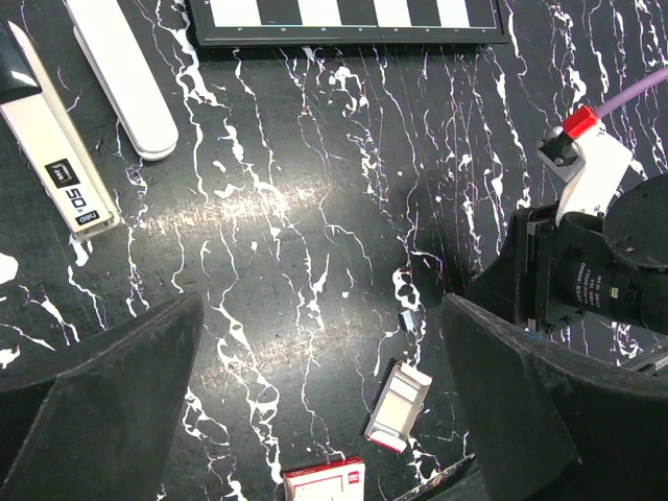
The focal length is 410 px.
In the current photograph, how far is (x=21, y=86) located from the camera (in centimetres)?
22.9

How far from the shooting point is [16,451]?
6.1 centimetres

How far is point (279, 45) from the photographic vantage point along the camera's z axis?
32.8 cm

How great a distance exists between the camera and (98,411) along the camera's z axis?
0.082 metres

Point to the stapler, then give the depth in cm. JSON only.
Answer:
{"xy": [57, 168], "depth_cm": 24.3}

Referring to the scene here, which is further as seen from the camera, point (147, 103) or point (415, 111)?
point (415, 111)

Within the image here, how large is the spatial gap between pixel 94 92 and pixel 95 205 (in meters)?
0.094

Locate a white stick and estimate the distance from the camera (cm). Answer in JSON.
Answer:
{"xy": [126, 73], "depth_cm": 26.0}

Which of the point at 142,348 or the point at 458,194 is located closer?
the point at 142,348

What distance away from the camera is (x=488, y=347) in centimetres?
10.6

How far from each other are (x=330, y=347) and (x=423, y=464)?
0.153 metres

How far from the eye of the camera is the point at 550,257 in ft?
0.970

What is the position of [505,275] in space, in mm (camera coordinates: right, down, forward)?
(150, 18, 342)

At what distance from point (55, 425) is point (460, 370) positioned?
106 millimetres

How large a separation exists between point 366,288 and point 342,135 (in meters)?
0.139

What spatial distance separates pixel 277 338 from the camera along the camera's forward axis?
0.335 meters

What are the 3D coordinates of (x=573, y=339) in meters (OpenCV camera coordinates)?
(0.288, 0.100, 0.472)

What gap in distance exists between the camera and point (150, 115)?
27.0 centimetres

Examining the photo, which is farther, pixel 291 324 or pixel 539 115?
pixel 539 115
